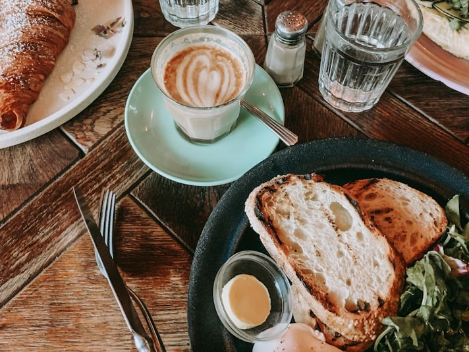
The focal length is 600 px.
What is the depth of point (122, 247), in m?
0.492
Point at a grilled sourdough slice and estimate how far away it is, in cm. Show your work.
Location: (328, 257)
Edges: (274, 178), (379, 331)
Span in pixels = √((379 - 274)² + (331 - 178)²) = 186 px
Physical span ≈ 14.2 cm
Distance from the camera = focal length × physical span / span in pixels = 600 × 14.2 / 186 = 45.8 cm
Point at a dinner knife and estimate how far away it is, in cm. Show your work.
Location: (114, 279)
Edges: (74, 187), (147, 351)
Span in pixels = √((147 - 74)² + (351 - 187)²) = 180 px
Physical span ≈ 13.2 cm
Distance from the camera = focal length × physical span / span in pixels = 600 × 13.2 / 180 = 44.0 cm
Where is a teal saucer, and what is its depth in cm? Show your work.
Location: (201, 157)
Edges: (127, 136), (276, 136)
Span in pixels = 276 - 127 = 149 px
Physical span ≈ 13.3 cm
Distance from the camera = focal length × physical span / span in pixels = 600 × 13.3 / 149 = 53.6 cm
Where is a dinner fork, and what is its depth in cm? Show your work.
Location: (108, 240)
Edges: (104, 191), (158, 351)
Span in pixels = √((158 - 104)² + (351 - 191)²) = 169 px
Physical span ≈ 13.9 cm
Distance from the camera = focal length × physical span / span in pixels = 600 × 13.9 / 169 = 49.3 cm
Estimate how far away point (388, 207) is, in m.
0.483
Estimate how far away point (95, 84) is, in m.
0.561
